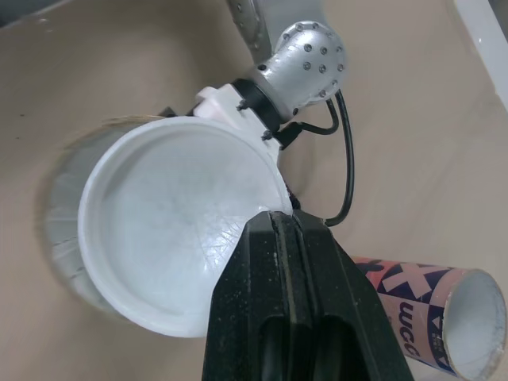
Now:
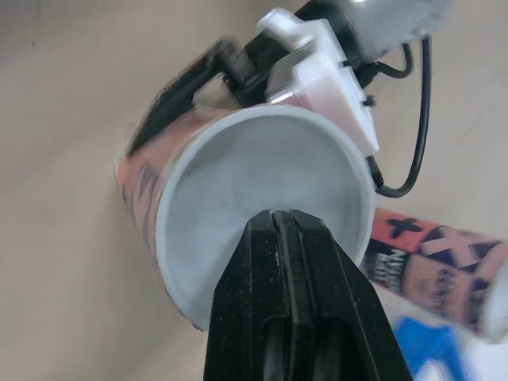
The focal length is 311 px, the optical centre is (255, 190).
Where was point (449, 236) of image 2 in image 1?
[406, 269]
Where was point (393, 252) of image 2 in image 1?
hidden
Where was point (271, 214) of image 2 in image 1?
on the gripper
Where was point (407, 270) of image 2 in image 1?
hidden
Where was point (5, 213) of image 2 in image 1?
out of view
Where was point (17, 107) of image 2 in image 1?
out of view
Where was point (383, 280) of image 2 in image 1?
hidden
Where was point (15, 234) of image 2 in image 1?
out of view
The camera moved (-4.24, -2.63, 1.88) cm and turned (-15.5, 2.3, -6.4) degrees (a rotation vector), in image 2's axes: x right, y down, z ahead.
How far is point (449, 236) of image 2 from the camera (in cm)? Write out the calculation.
Same point in image 1: (406, 269)
Lens distortion: small
Corrected for the turn = (406, 269) rotated by (15.5, -2.3, 6.4) degrees = (381, 197)
Shift in x = 381 − 449 = -68 px
Pixels from centre = 381 − 255 = 126 px
Depth = (focal length × move right − pixels from centre × move ahead) ÷ shift = (311 × (-4.24) − 126 × 1.88) ÷ (-68) = (-1318.64 − 236.88) ÷ (-68) = -1555.52 ÷ (-68) = 22.9 cm
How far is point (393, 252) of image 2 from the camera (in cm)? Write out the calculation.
Same point in image 1: hidden, so can't triangulate
Depth ≈ 24.3 cm
